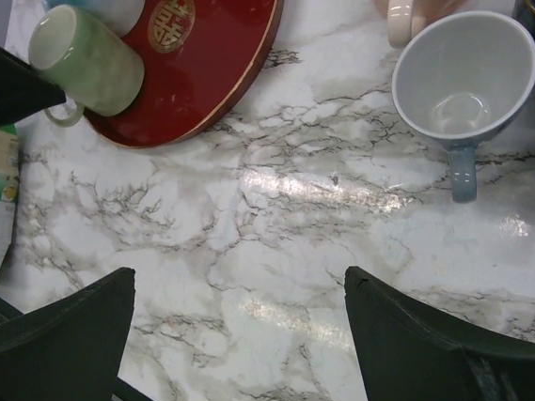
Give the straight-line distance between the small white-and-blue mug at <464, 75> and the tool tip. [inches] 8.4 in
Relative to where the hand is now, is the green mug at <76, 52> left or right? Left
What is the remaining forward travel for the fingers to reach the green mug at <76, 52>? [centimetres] 29.0 cm
